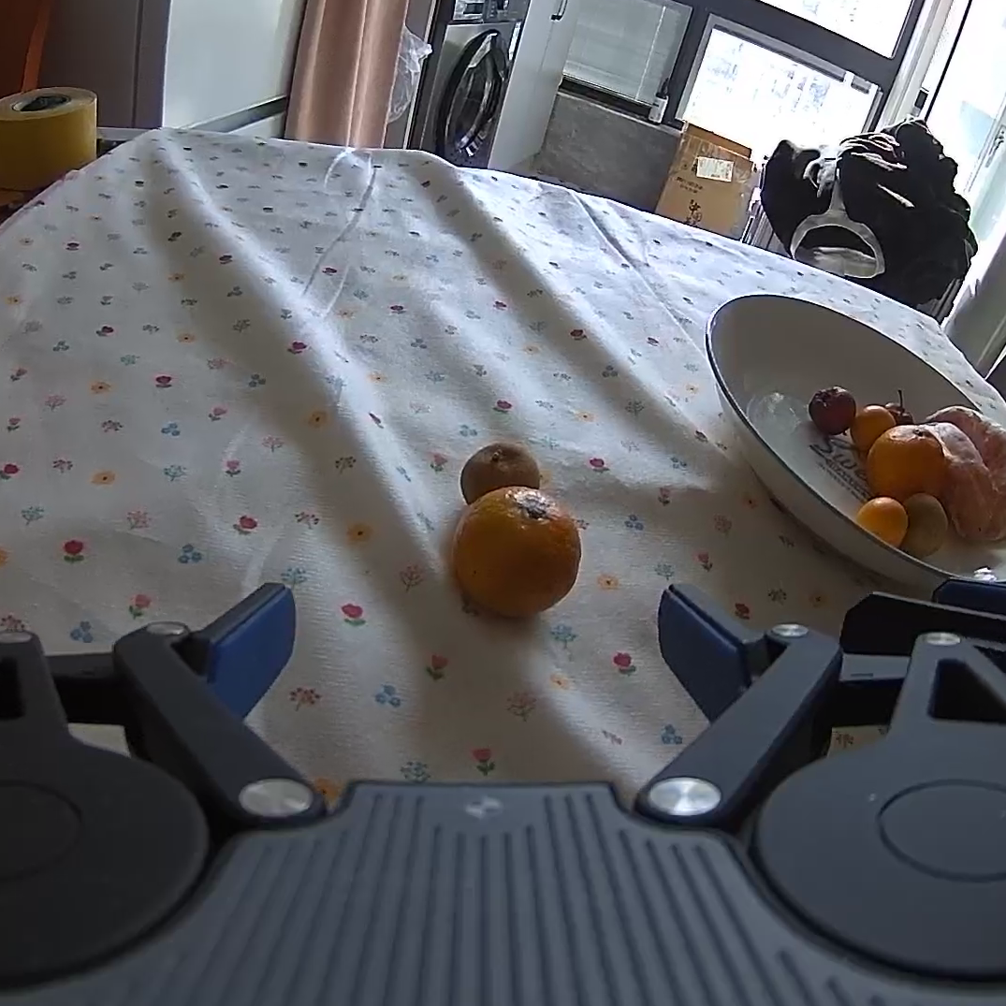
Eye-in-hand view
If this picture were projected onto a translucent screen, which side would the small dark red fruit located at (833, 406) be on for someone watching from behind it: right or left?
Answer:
Left.
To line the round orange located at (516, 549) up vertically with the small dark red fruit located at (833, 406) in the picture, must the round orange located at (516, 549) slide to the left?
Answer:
No.
